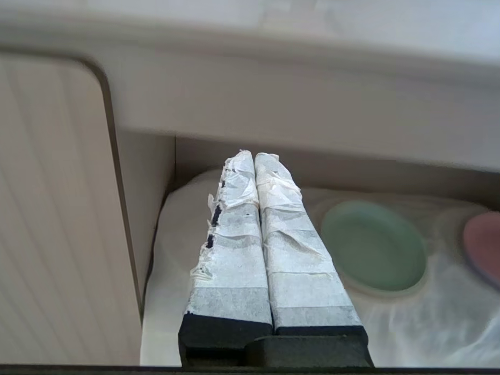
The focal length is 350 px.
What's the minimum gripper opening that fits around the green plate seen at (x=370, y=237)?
Roughly 19.5 centimetres.
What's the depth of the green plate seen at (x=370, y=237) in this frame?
The camera is 67.9 centimetres from the green plate seen at (x=370, y=237).
